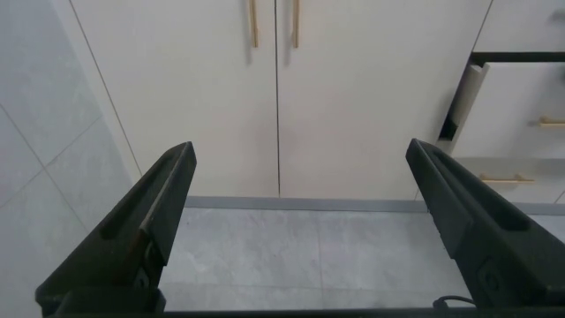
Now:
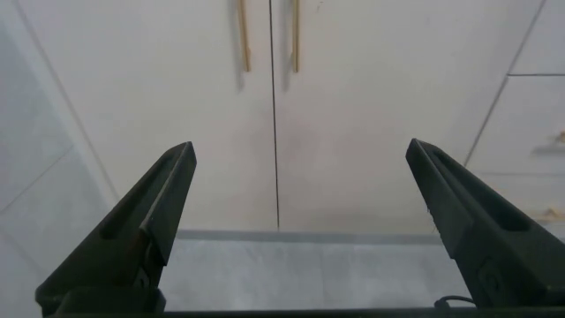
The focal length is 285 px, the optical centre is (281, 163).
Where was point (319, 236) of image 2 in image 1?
[315, 205]
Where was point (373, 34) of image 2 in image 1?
[359, 16]
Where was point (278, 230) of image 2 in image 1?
[279, 196]
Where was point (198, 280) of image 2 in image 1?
[207, 242]
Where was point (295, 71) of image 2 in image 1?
[295, 47]
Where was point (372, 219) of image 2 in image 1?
[363, 185]
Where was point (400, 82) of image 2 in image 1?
[382, 57]
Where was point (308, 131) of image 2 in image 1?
[306, 101]
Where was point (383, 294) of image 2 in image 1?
[372, 252]
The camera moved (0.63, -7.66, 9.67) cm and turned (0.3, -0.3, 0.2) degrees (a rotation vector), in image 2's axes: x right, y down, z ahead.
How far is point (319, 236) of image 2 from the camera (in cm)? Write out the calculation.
In image 1: (315, 205)
Lens distortion: small
Corrected for the turn = (315, 205) rotated by (-0.3, 0.3, -0.2) degrees = (317, 206)
Parallax in y = 206 − 236 = -30 px
Pixels from centre = 206 − 163 = 43 px
Depth = (focal length × move down − pixels from centre × move ahead) ÷ parallax = (285 × (-7.66) − 43 × 9.67) ÷ (-30) = (-2183.1 − 415.81) ÷ (-30) = -2598.91 ÷ (-30) = 86.6 cm
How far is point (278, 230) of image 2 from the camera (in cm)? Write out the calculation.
In image 1: (279, 196)
Lens distortion: small
Corrected for the turn = (279, 196) rotated by (-0.3, 0.3, -0.2) degrees = (281, 198)
Parallax in y = 198 − 230 = -32 px
Pixels from centre = 198 − 163 = 35 px
Depth = (focal length × move down − pixels from centre × move ahead) ÷ parallax = (285 × (-7.66) − 35 × 9.67) ÷ (-32) = (-2183.1 − 338.45) ÷ (-32) = -2521.55 ÷ (-32) = 78.8 cm
